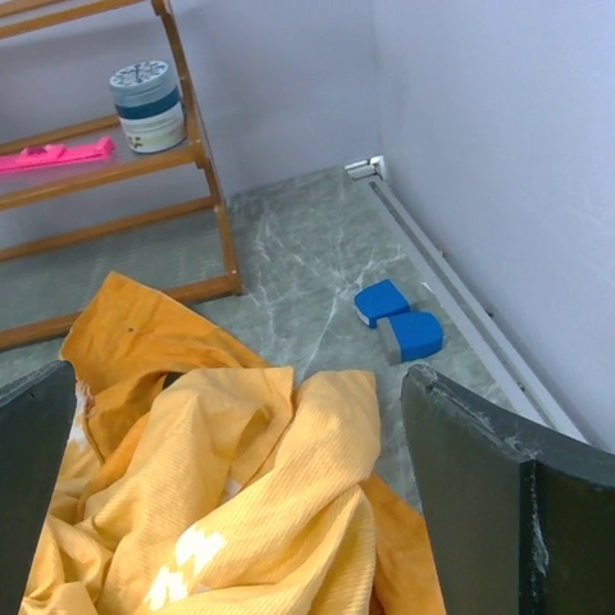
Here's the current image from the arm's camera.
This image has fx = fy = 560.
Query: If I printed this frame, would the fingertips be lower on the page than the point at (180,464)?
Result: No.
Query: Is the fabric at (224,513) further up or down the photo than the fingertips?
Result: Down.
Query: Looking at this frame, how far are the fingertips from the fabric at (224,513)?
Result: 18.0cm.
